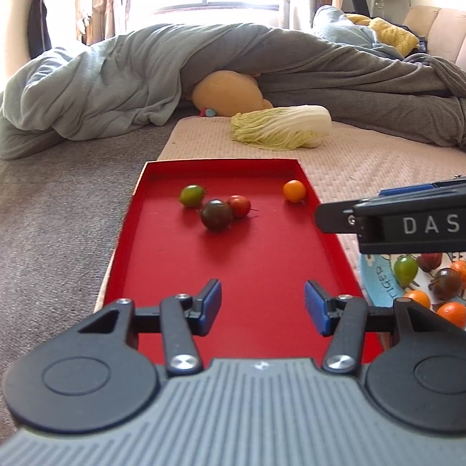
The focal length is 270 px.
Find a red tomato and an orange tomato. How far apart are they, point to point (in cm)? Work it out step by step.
Red tomato: pixel (239, 205), depth ≈ 33.2 cm
Orange tomato: pixel (294, 190), depth ≈ 36.8 cm
Difference in the image plane ≈ 7.6 cm
Depth difference = 36.8 - 33.2 = 3.6 cm
Distance = √(difference in the image plane² + depth difference²) = √(7.6² + 3.6²) = 8.4 cm
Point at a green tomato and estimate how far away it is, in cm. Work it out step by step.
Location: (191, 195)
Edge pixels: (186, 207), (197, 184)
Size in pixels = √((197 - 186)² + (207 - 184)²) = 25 px
Physical size ≈ 3.4 cm
Distance = focal length × physical size / size in pixels = 270 × 3.4 / 25 = 36.7 cm
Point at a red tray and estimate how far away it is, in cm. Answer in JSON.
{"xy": [130, 229], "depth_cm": 29.4}
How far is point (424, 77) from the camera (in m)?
0.59
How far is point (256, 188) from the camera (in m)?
0.40
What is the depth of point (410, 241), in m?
0.08
